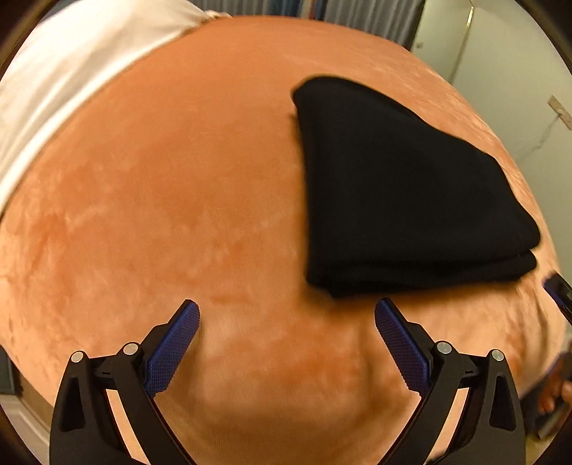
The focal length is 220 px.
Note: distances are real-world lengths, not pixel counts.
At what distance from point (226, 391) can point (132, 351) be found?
0.068 metres

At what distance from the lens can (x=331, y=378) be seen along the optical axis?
0.115m

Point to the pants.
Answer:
[404, 193]

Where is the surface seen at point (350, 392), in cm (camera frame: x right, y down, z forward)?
(4.0, 9.6, 11.1)

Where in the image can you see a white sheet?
[72,79]

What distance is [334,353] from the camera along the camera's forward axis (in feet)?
0.402

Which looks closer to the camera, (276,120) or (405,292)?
(405,292)

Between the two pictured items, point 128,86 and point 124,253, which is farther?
point 128,86

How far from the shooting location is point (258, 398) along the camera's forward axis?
0.347ft

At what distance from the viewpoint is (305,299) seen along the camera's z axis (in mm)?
138

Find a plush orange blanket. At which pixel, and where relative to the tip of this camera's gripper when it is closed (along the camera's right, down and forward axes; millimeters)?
[179,215], offset (-82, -53, 25)

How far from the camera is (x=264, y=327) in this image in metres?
0.126

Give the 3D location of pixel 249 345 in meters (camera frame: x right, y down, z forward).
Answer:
(-0.022, 0.063, 0.120)

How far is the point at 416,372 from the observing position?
6.2 cm

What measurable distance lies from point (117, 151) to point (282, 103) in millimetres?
207

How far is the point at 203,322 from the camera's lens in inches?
4.83

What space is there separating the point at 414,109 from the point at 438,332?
0.350 metres

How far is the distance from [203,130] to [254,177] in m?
0.092

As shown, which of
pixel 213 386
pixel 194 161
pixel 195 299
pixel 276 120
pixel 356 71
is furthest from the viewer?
pixel 356 71

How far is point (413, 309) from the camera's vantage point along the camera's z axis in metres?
0.143
